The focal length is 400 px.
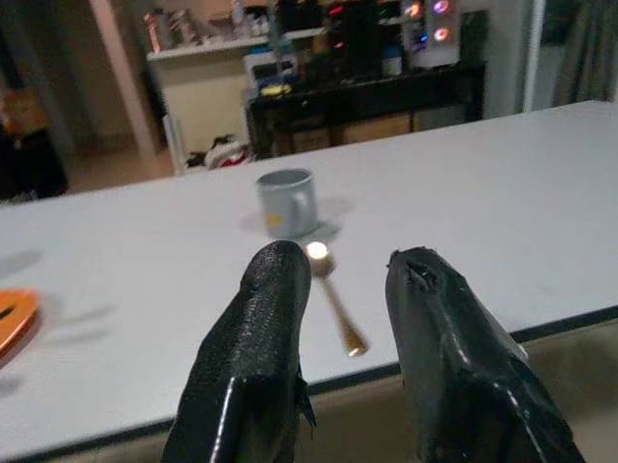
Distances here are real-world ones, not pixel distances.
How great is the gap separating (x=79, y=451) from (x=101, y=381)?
69mm

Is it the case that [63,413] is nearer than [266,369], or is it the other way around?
[266,369]

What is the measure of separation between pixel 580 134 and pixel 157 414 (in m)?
0.925

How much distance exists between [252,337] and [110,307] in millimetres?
465

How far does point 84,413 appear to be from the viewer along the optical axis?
1.099 ft

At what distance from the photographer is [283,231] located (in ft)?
1.764

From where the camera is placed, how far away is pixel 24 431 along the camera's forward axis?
32.9 centimetres

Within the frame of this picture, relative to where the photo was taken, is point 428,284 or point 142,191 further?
point 142,191

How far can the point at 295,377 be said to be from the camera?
68 mm

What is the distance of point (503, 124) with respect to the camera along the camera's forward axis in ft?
3.141

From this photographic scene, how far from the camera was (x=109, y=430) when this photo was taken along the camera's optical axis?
0.317m

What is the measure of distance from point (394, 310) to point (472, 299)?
0.022 metres

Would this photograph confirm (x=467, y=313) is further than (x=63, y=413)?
No

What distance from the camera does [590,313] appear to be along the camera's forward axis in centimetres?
35.6

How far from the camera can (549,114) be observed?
0.984m

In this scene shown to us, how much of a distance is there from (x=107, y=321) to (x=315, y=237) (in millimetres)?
265

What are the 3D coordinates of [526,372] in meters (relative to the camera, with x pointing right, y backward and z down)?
(0.033, -0.061, 0.021)

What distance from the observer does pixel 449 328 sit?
0.066 meters

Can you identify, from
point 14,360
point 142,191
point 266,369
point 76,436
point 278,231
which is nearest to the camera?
point 266,369

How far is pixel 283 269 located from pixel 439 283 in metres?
0.029

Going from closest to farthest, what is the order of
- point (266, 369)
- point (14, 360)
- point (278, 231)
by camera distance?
point (266, 369), point (14, 360), point (278, 231)

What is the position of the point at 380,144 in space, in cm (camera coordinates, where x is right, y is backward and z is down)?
(16.6, -93.2, -20.0)

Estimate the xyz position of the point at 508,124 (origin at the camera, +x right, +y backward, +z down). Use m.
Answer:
(0.474, -0.953, -0.255)
